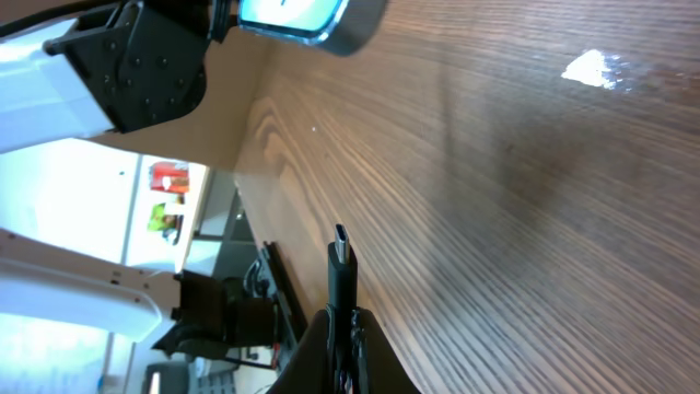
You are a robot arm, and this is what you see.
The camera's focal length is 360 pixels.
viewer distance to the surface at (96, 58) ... 7.4 in.
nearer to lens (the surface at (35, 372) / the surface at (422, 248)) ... The surface at (422, 248).
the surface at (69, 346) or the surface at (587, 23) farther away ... The surface at (69, 346).
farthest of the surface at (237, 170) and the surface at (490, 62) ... The surface at (237, 170).
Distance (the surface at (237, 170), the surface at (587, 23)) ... 30.5 in.
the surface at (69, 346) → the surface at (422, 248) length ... 122.2 in.
